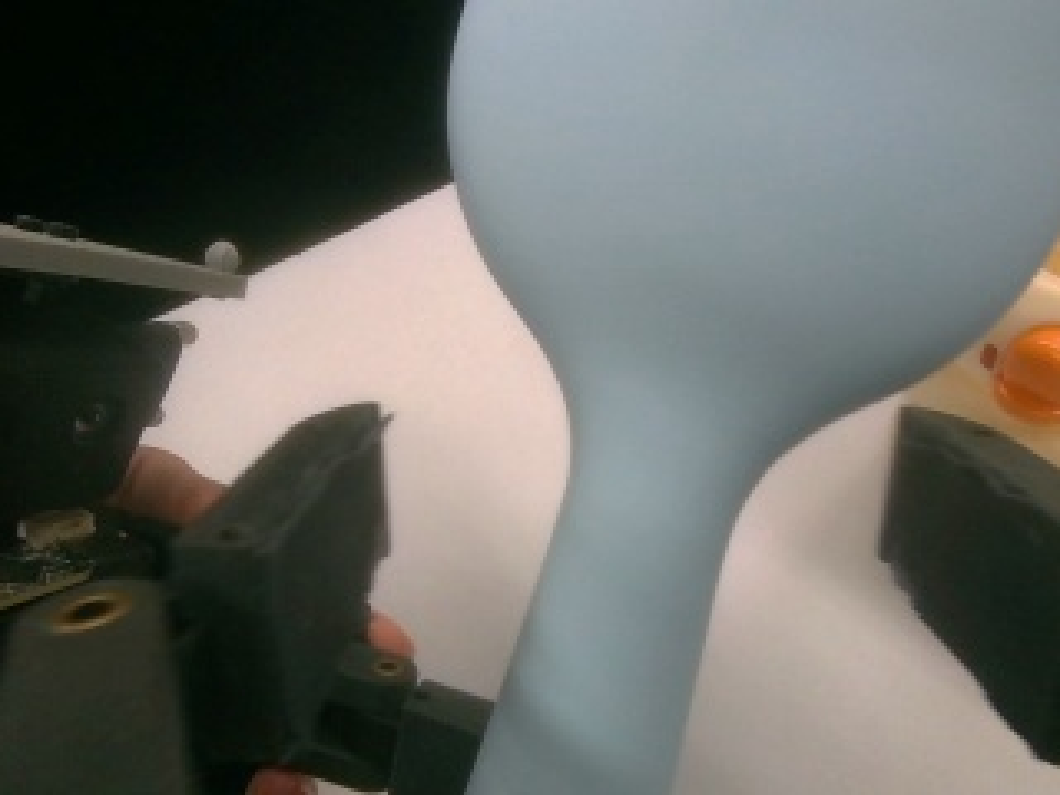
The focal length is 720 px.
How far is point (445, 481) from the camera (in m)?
0.276
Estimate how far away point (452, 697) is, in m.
0.112
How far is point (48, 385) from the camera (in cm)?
11.3
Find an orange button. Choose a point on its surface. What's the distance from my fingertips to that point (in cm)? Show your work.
Where the fingertips would meet: at (625, 439), depth ≈ 11.2 cm
Orange button: at (1041, 369), depth ≈ 15.3 cm
Ahead = object depth - fingertip depth = 15.3 - 11.2 = 4.1 cm
Right of the fingertips ≈ 9.2 cm
Down from the fingertips ≈ -1.2 cm
Total distance = √(ahead² + right² + down²) = √(4.1² + 9.2² + (-1.2)²) = 10.1 cm
